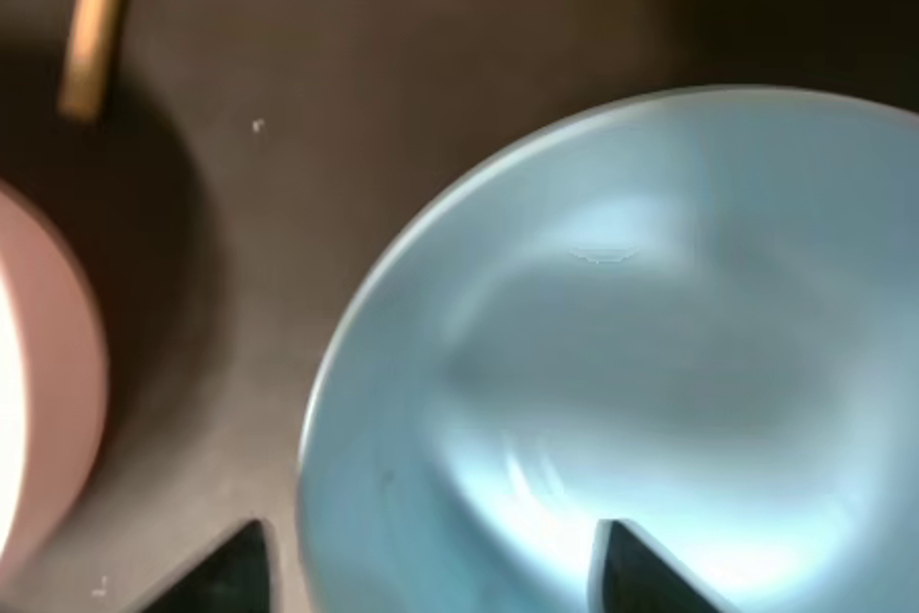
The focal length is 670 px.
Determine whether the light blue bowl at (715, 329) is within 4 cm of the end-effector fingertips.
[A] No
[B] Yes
[A]
